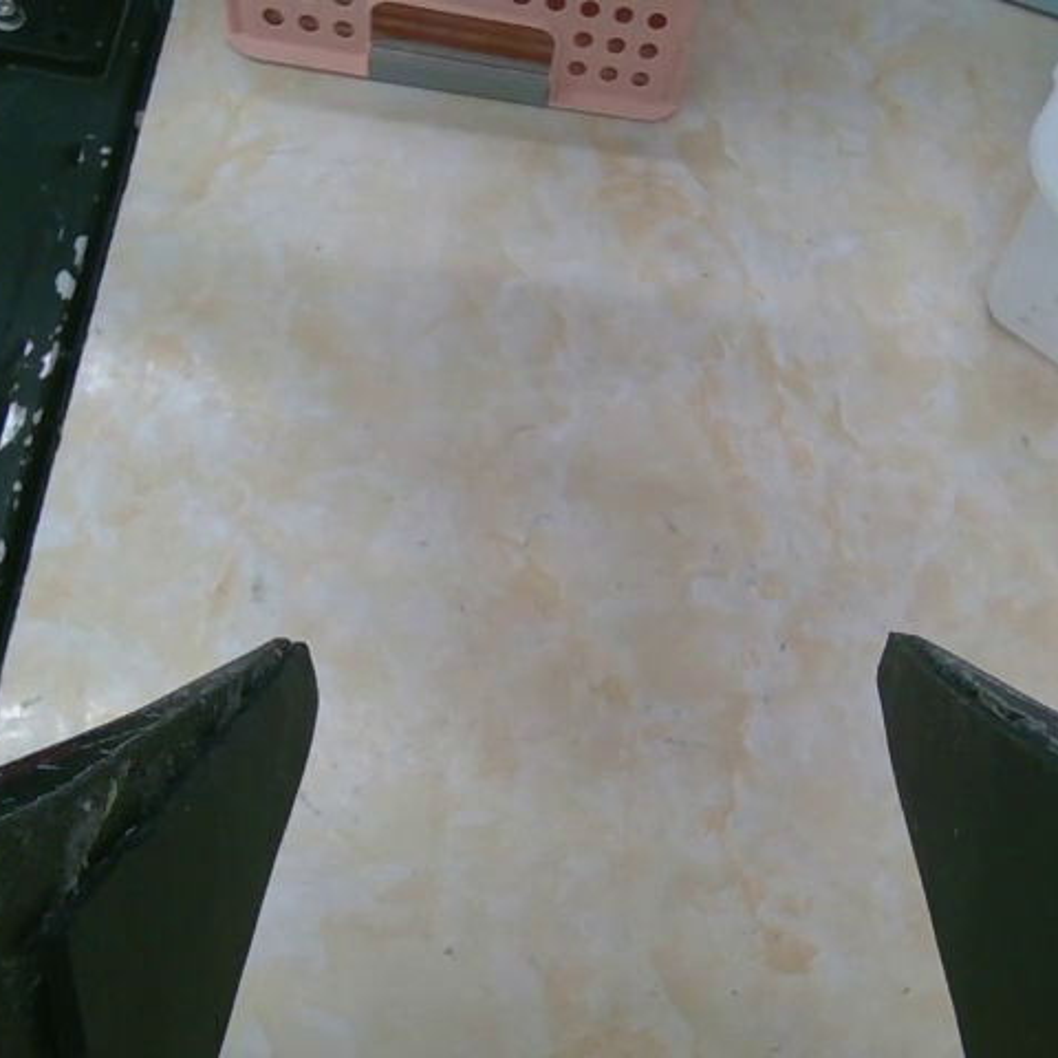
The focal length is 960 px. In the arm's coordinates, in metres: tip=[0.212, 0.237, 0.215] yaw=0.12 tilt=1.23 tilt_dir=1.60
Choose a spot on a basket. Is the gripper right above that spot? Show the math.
Basket: at (589, 56)
Spot straight below the gripper: (465, 789)
Offset right in the picture ~ 0.034 m
Offset up in the picture ~ 0.311 m
Picture right, in the arm's axes = (cos(yaw), sin(yaw)) = (cos(0.12), sin(0.12)) = (0.993, 0.120)
Picture up, in the arm's axes = (-sin(yaw), cos(yaw)) = (-0.120, 0.993)
Move = offset right * picture right + offset up * picture up = 0.034 * (0.993, 0.120) + 0.311 * (-0.120, 0.993) = (-0.004, 0.313) m
Target = tip + move = (0.212, 0.237) + (-0.004, 0.313) = (0.208, 0.550) m
Distance to move = sqrt((-0.004)**2 + 0.313**2) = 0.313 m
Lined up (within 0.02 m)? 0.313 >= 0.02, so no
